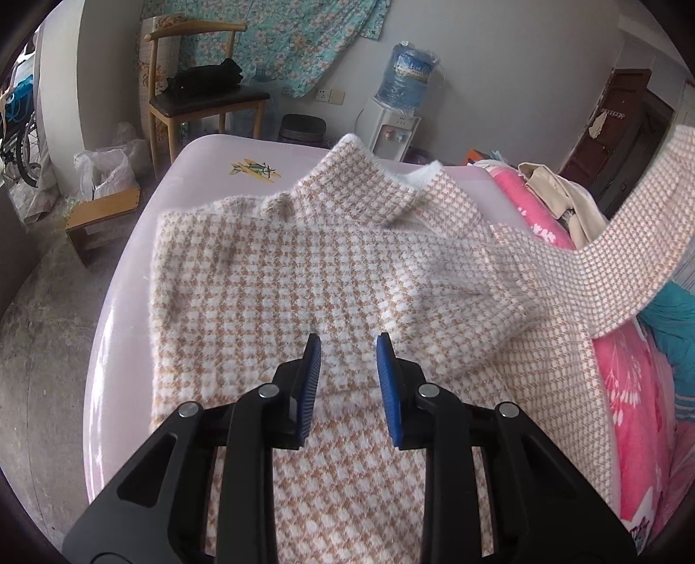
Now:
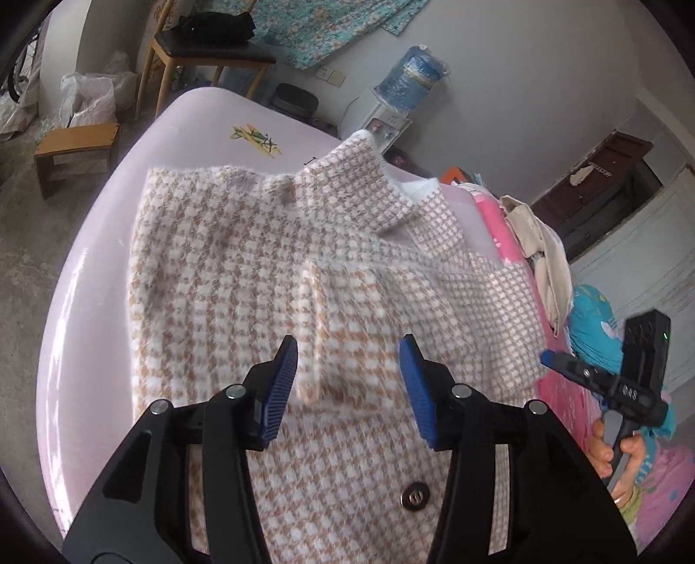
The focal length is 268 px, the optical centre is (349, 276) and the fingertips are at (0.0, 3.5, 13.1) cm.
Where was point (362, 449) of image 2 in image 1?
[382, 436]
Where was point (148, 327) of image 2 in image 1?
[165, 336]
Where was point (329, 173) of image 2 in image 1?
[321, 181]
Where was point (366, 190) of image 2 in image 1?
[362, 188]
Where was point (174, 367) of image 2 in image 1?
[185, 364]
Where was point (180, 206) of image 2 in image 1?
[186, 238]
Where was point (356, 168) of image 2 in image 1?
[347, 171]
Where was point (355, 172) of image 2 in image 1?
[348, 174]
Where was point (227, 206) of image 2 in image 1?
[226, 229]
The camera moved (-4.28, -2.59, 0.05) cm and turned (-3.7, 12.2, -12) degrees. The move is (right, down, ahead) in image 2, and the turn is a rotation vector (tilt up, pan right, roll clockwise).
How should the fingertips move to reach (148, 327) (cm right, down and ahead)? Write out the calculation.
Match in image 1: (165, 336)
Lens distortion: too large to triangulate
Depth by eye ≈ 11.7 cm
Right of the camera ≈ -11.3 cm
Down from the camera ≈ 2.9 cm
From the fingertips = (right, down, depth) - fingertips = (-11.3, 2.9, 11.7) - (0.0, 3.5, 13.1) = (-11.3, -0.6, -1.4) cm
Would the fingertips close on that exact spot? no
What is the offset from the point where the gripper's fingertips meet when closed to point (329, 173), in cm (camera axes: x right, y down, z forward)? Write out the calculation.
Match in image 1: (321, 181)
Lens distortion: small
Without the rotation = (321, 181) rotated by (3.7, -12.2, 12) degrees = (284, 147)
Disparity in x = 284 - 329 = -45 px
Pixels from centre = 284 - 349 = -65 px
Depth = (focal length · move right - pixels from centre · move ahead) / disparity = (268 · (-4.28) - (-65) · 0.05) / (-45) = (-1147.04 - (-3.25)) / (-45) = -1143.79 / (-45) = 25.4 cm
Right of the camera ≈ -2.0 cm
Down from the camera ≈ -10.3 cm
From the fingertips = (right, down, depth) - fingertips = (-2.0, -10.3, 25.4) - (0.0, 3.5, 13.1) = (-2.0, -13.8, 12.3) cm
Would the fingertips close on that exact spot? no
